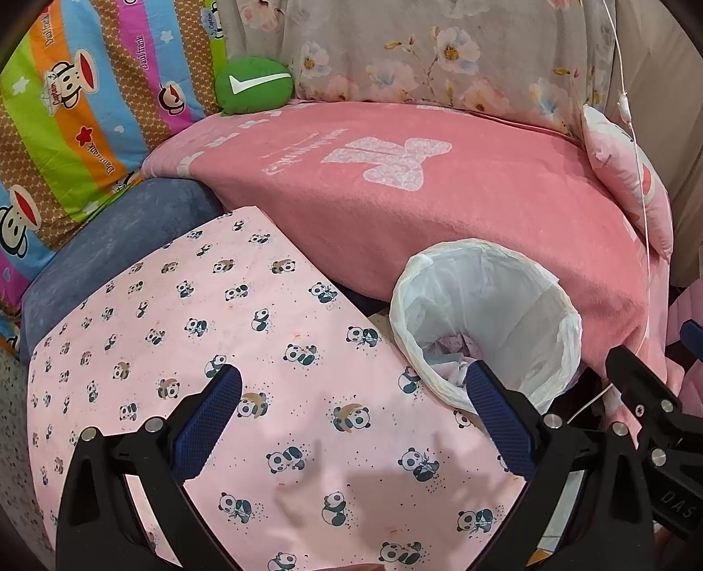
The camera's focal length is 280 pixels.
In terms of distance from the camera, does pixel <271, 110> exceed pixel <339, 338>? Yes or no?
Yes.
In terms of distance from the camera, does the panda-print cloth at pixel <240, 332> exceed pixel <247, 422>? Yes or no?
Yes.
In terms of distance from the camera, does pixel <570, 235> exceed pixel <177, 380>? Yes or no?
Yes.
In terms of distance from the camera, does pixel <213, 318> exceed pixel <550, 397>? Yes or no?
Yes.
Length of the straight line joining the panda-print cloth at pixel <240, 332> and pixel <177, 380>, in inches? Number only.
3.9
